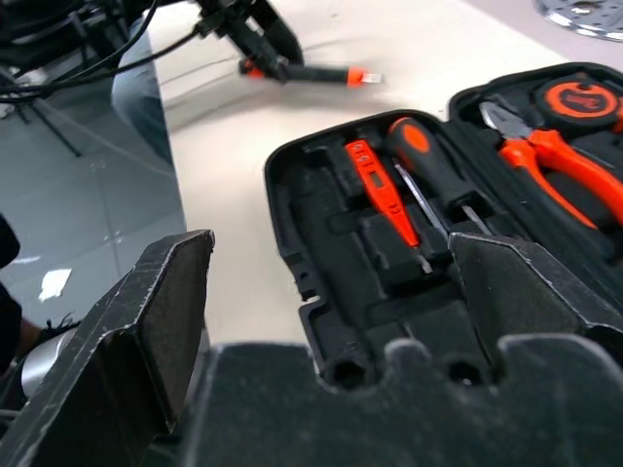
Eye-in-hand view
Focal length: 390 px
Prompt: How far are the spot at (391, 297) and the spot at (449, 18) from each other? Report lengths in inches. Tell me briefly.
Response: Roughly 14.8 inches in a straight line.

Prompt: I need to know: is the spot at (299, 233) nearer the camera than the spot at (449, 18) is? True or false?
Response: true

Prompt: Is the spot at (391, 297) or is the spot at (375, 126) the farther one from the camera? Answer in a sentence.
Response: The spot at (375, 126) is deeper.

Prompt: Along the optical axis, what's the offset from the spot at (503, 271) to the spot at (319, 90)? Report lengths in inches. Answer in a sentence.
Response: The spot at (319, 90) is 12.0 inches farther back.

Prompt: What is the depth value of the spot at (542, 29)? Report lengths in inches. Answer in a sentence.
Response: That's 15.9 inches.

Prompt: What's the spatial distance between the spot at (503, 271) and the spot at (542, 29)? Report lengths in inches. Tell me briefly.
Response: Somewhere around 17.4 inches.

Prompt: Estimate how far the spot at (375, 126) lies from the spot at (299, 233) in the physical scene. Report lengths in inches. Tell me briefly.
Response: Somewhere around 4.4 inches.

